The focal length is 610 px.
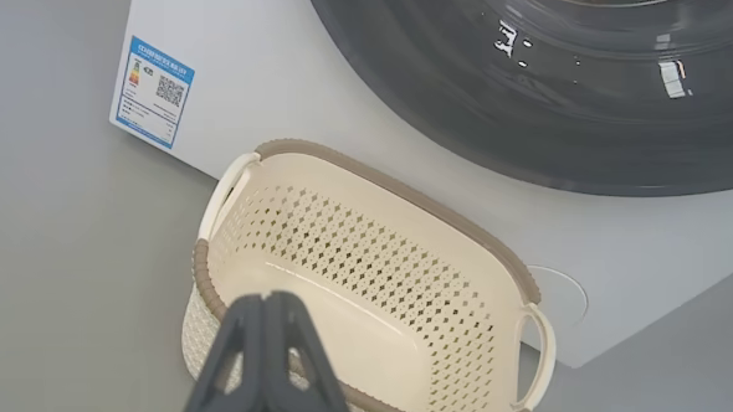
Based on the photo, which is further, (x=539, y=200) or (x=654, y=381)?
(x=654, y=381)

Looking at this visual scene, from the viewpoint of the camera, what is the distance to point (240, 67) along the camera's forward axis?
0.52 m

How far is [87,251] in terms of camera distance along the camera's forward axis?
0.51 m

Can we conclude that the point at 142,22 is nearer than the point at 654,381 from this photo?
Yes

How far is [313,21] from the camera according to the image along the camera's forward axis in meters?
0.48

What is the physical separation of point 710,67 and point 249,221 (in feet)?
1.22

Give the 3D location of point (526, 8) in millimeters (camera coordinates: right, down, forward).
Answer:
(113, -142, 455)

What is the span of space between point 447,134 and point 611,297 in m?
0.25

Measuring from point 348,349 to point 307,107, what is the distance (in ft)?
0.75

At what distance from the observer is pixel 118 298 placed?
492mm

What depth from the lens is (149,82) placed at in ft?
1.79

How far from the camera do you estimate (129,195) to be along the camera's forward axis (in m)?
0.57

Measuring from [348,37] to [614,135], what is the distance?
0.20 m

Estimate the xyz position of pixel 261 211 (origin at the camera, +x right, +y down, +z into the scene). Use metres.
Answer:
(-0.097, 0.006, 0.556)

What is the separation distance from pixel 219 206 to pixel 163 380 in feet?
0.51

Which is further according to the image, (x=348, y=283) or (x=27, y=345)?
(x=348, y=283)

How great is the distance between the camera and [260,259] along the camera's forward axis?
588 millimetres

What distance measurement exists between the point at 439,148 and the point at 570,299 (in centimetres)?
20.7

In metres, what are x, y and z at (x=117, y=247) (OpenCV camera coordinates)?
(-0.223, 0.038, 0.523)

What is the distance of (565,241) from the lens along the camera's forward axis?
0.57m

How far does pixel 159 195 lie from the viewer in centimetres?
58.5
